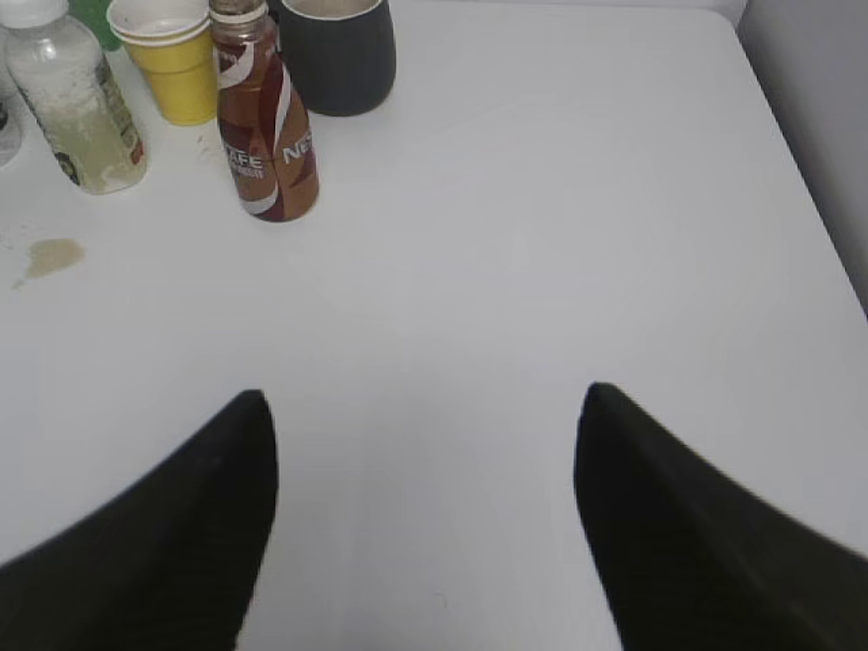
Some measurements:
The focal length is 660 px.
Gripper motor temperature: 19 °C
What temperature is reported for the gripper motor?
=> The reported gripper motor temperature is 19 °C.
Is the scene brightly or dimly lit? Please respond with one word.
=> Brightly
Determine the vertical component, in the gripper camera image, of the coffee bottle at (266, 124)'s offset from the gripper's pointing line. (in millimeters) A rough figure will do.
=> 4 up
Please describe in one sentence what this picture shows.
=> The picture shows a mostly empty white table with bottles and cups grouped towards the upper left, while two dark, blurred gripper fingers extend into view from the bottom.
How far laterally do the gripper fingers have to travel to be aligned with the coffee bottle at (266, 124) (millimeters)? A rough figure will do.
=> 92 left
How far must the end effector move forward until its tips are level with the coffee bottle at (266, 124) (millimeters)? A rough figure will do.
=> 309
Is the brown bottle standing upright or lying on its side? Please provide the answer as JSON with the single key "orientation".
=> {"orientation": "upright"}
